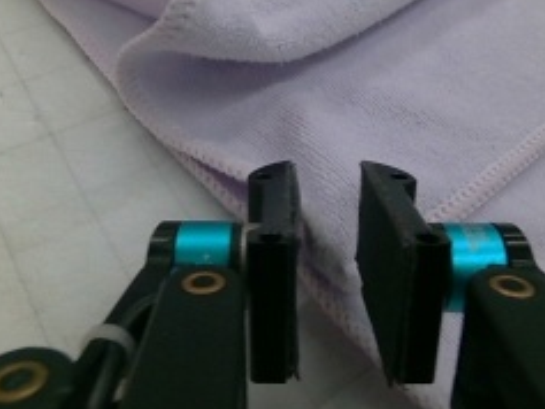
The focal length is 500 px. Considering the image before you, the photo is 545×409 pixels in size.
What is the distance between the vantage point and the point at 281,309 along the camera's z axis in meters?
0.07

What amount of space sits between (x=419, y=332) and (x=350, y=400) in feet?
0.11

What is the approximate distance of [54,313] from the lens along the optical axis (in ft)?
0.35

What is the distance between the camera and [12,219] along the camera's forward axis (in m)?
0.12

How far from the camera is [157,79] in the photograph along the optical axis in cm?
13.4

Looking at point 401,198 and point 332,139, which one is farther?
point 332,139

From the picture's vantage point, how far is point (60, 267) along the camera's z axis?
114mm

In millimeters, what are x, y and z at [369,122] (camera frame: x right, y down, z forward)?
(28, -24, 145)

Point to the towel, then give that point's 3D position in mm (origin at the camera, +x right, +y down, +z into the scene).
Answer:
(504, 56), at (85, -54, 179)

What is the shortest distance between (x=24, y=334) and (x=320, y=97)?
9.9cm

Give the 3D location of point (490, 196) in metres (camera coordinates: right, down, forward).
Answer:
(0.058, -0.002, 0.131)

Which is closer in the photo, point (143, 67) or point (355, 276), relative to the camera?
point (355, 276)

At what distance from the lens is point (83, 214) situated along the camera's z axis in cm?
12.2

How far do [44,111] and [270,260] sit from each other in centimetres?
9.7

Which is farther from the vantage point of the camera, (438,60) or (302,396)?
(438,60)

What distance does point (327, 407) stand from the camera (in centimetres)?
10.4

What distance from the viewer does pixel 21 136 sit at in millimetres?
133

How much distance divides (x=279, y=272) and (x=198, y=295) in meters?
0.01
